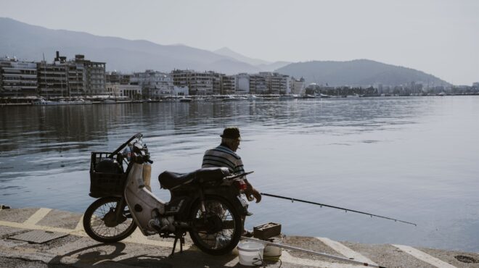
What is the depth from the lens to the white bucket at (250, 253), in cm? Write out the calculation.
Edges: (237, 247), (264, 247)
Real span parallel to the image plane ~ 32.0 cm
Apparent span = 264 - 237 = 27 px
Focal length ~ 510 px
Depth = focal length * real span / apparent span = 510 * 32.0 / 27 = 604.4 cm
